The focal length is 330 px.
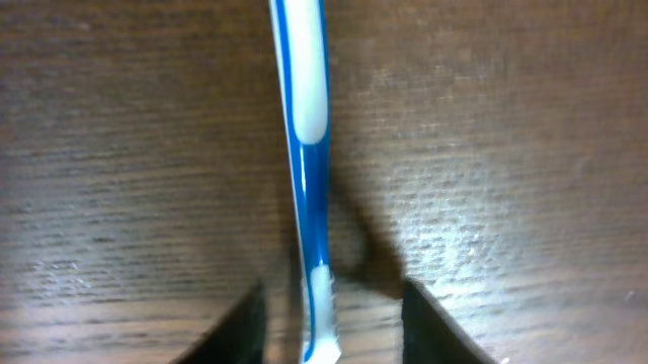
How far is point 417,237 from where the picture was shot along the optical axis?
93mm

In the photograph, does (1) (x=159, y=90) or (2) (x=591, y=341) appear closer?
(1) (x=159, y=90)

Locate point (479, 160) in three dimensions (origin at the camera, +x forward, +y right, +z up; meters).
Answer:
(0.086, 0.042, 0.005)

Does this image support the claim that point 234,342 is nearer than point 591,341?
Yes

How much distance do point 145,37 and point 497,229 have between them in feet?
0.336

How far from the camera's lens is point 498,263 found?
0.099 metres

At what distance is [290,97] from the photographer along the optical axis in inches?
2.88

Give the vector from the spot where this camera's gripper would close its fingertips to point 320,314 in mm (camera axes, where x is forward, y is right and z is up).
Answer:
(1, 0, -5)

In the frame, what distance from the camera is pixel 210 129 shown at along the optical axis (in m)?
0.078

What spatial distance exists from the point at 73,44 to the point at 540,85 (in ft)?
0.352

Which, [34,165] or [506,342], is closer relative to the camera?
[34,165]

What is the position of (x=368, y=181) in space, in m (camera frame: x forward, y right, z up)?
(0.086, 0.012, 0.000)

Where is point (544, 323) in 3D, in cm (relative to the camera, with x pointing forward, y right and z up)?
(11.0, 7.6, -4.8)

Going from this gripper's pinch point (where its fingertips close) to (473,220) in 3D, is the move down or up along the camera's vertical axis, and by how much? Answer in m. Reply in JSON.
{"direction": "up", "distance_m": 0.023}

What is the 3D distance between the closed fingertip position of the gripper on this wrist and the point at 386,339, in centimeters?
3.0

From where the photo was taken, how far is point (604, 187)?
0.303 ft

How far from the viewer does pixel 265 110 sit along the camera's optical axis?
0.253ft

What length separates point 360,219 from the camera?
0.090 metres

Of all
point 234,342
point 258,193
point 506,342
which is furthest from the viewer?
point 506,342

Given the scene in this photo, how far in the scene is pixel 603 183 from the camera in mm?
92

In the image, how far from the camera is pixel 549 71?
79 millimetres

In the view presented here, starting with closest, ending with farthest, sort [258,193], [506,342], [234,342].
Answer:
[234,342]
[258,193]
[506,342]

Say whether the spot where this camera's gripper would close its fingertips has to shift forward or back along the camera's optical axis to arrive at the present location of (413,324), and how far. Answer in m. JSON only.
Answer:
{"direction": "back", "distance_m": 0.027}

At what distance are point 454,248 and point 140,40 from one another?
0.314ft

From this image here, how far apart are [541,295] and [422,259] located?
4.5 cm

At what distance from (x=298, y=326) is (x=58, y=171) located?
0.253ft

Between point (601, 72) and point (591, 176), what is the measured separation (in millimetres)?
28
